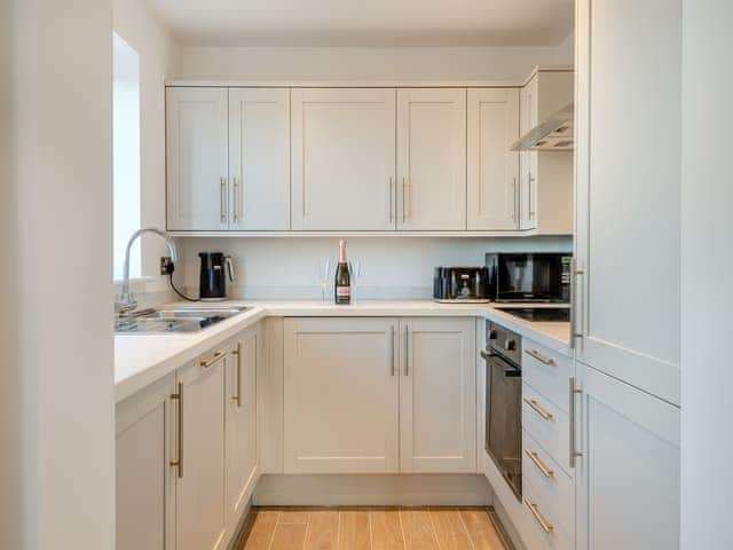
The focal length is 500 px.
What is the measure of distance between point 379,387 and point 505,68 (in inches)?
79.0

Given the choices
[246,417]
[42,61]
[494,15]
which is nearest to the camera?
[42,61]

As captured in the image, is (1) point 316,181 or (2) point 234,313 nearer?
(2) point 234,313

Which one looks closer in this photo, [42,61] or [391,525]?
[42,61]

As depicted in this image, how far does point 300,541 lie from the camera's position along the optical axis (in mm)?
2143

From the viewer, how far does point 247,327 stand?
2.15 m

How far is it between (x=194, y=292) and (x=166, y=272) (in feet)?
0.98

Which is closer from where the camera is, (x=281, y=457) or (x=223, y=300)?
(x=281, y=457)

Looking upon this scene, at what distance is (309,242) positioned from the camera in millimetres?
3018

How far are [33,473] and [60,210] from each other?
0.25 m

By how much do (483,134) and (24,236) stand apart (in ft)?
8.37

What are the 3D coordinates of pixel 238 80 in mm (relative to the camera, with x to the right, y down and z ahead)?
(-703, -1069, 2748)

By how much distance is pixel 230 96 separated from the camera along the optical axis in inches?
106

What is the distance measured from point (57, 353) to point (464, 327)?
2.12 metres

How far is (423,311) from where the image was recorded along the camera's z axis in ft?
7.96

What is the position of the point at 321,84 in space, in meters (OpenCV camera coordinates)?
(-0.24, -1.03, 2.70)

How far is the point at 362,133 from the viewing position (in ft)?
8.91

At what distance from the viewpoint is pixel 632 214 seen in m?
1.09

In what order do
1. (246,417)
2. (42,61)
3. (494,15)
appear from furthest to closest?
1. (494,15)
2. (246,417)
3. (42,61)

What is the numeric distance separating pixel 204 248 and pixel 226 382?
141cm

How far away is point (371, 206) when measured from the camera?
8.95ft

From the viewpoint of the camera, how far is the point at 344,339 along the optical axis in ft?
7.99

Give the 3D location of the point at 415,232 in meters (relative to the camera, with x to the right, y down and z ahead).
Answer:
(0.27, -0.24, 2.75)
